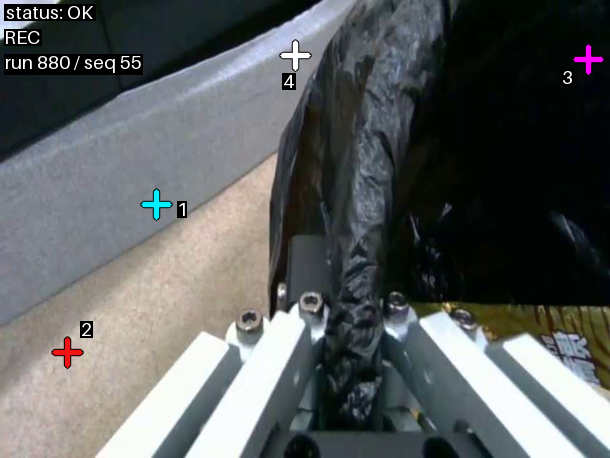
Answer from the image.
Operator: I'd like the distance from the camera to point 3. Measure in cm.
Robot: 17.1cm.
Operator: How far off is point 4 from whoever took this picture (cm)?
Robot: 60.1cm.
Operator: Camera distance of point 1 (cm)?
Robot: 50.8cm.
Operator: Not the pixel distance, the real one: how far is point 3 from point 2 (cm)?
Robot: 58.3cm.
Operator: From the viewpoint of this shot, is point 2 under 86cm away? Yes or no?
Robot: Yes.
